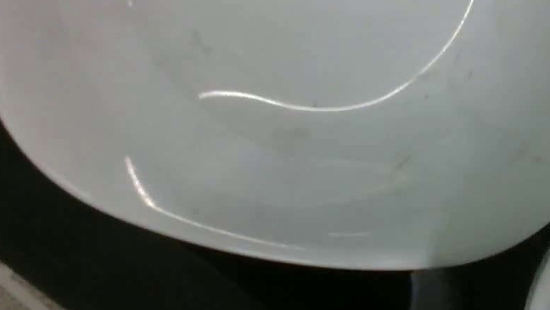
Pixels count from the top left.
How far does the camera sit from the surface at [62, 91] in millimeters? 122 mm.
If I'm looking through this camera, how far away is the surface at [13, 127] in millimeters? 116 mm.
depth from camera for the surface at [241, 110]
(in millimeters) 139 mm.
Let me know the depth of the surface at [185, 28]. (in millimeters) 137 mm.
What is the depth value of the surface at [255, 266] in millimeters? 134 mm.
